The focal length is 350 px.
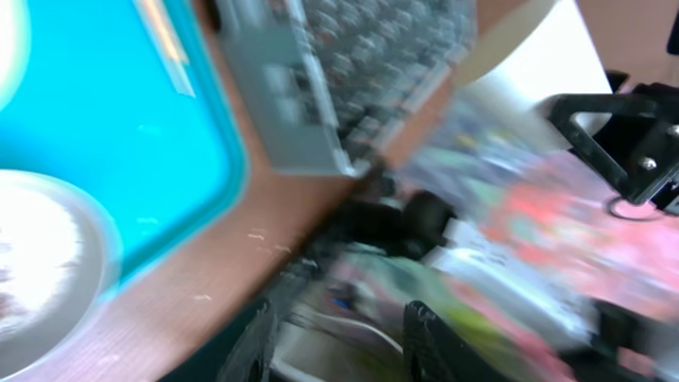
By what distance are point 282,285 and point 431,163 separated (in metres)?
0.71

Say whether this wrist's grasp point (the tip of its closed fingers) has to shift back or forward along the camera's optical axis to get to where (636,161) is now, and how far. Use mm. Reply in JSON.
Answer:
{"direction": "forward", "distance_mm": 111}

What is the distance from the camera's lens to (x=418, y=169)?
41.64 inches

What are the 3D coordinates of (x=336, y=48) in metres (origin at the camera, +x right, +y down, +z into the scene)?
(-0.006, -0.192, 0.459)

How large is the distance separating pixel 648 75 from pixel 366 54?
0.56 m

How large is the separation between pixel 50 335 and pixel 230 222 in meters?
0.17

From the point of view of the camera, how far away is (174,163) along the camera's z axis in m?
0.31

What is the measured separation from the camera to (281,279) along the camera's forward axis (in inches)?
17.01

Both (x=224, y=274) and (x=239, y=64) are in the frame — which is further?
(x=224, y=274)

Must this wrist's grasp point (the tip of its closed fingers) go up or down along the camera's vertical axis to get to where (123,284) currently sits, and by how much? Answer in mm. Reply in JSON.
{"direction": "down", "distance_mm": 41}

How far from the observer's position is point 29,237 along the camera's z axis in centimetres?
21.9

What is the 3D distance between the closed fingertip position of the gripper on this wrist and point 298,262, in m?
0.36

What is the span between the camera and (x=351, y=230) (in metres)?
0.48

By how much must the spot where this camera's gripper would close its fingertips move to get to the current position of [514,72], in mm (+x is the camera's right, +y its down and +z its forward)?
(101, -103, 103)

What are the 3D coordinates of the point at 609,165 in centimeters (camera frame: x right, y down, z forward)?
(16.0, -1.6, 20.3)

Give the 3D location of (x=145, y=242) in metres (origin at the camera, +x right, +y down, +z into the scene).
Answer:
(-0.168, 0.043, 0.295)

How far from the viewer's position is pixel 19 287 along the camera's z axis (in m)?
0.22

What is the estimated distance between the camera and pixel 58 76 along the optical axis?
23.3cm

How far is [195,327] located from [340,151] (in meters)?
0.23

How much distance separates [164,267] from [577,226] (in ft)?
3.16

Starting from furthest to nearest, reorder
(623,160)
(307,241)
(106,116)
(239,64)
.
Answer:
1. (307,241)
2. (239,64)
3. (106,116)
4. (623,160)

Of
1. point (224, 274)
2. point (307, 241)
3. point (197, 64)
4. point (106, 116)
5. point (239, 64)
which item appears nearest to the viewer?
point (106, 116)

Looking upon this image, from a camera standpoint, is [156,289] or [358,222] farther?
[358,222]

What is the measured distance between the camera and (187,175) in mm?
319

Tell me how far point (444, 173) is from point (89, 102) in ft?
2.98

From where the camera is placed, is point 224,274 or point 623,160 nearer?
point 623,160

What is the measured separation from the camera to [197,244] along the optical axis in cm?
33.9
